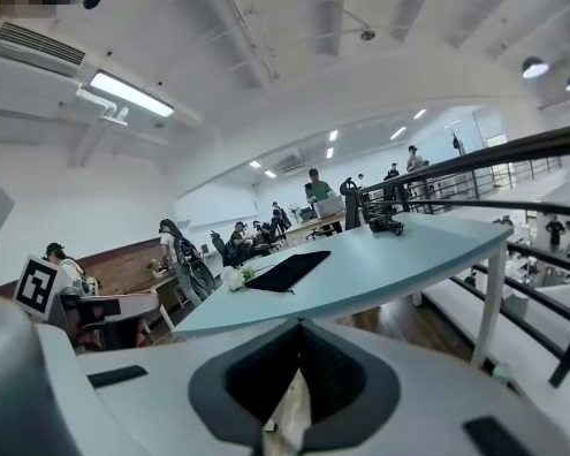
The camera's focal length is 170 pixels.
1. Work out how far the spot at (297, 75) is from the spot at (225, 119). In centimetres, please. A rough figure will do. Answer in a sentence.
Taking depth into account, the spot at (297, 75) and the spot at (225, 119) are 154 centimetres apart.
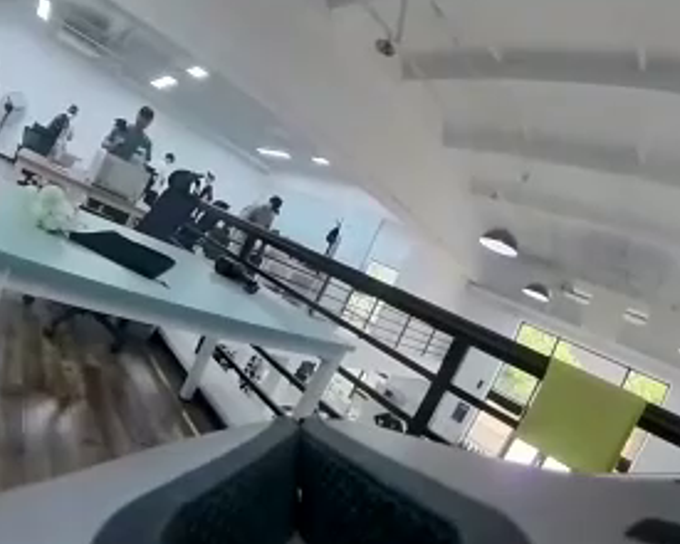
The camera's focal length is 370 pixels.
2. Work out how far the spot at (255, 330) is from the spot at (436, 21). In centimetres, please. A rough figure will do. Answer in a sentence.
Taking depth into account, the spot at (255, 330) and the spot at (436, 21) are 381 centimetres apart.
